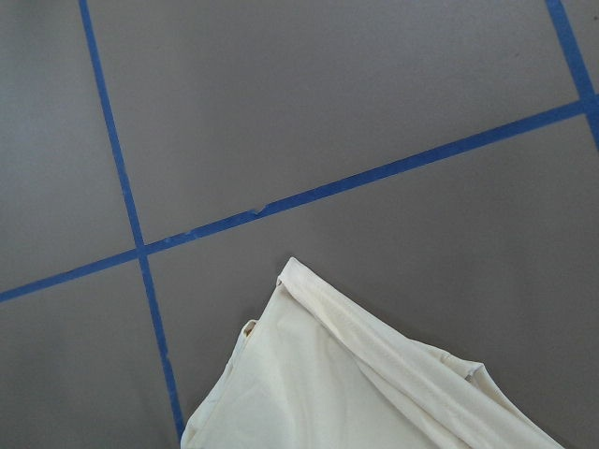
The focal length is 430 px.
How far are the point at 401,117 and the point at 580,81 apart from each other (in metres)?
0.125

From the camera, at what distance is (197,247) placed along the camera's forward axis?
0.397 metres

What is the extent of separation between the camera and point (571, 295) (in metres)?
0.304

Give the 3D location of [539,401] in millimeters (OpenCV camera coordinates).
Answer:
(171, 128, 308)

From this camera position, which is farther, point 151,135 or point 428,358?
point 151,135

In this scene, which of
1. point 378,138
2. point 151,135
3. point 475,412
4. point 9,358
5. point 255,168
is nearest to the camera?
point 475,412

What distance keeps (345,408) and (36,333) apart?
0.339 meters

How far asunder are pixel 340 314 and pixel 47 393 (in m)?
0.334

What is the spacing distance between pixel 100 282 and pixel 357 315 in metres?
0.262

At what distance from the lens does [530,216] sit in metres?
0.314

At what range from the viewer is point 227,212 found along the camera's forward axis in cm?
38.8

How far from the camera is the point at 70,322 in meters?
0.443

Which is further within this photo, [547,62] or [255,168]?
[255,168]

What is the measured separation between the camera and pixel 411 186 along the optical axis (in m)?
0.340

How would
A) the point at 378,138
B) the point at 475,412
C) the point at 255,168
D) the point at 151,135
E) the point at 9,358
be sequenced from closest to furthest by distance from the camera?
the point at 475,412 < the point at 378,138 < the point at 255,168 < the point at 151,135 < the point at 9,358

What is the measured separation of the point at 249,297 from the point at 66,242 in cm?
21.3

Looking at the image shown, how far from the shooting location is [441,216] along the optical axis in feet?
1.093

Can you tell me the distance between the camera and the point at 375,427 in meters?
0.336

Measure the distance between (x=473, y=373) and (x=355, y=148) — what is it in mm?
194

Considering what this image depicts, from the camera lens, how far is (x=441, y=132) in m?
0.334

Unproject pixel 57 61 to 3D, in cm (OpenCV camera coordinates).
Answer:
(-26.1, -17.4, 46.3)

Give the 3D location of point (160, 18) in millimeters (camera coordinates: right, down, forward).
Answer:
(-137, -200, 421)

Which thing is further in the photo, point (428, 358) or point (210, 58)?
point (210, 58)
